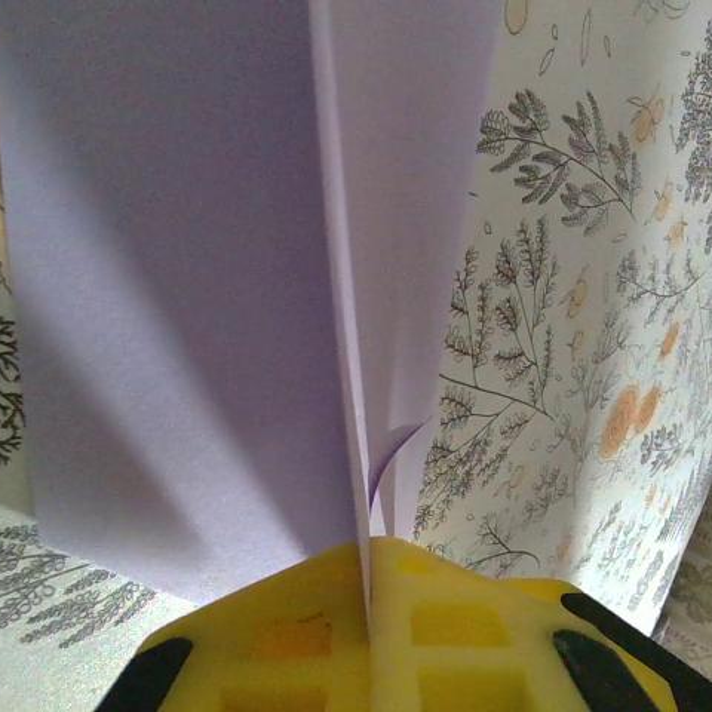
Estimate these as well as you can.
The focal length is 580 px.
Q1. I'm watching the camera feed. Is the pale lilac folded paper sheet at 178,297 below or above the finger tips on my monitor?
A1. Above

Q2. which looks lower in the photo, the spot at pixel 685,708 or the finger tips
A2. The spot at pixel 685,708

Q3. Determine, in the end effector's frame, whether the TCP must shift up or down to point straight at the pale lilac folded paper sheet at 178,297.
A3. Up

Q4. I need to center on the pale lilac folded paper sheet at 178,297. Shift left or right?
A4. Left

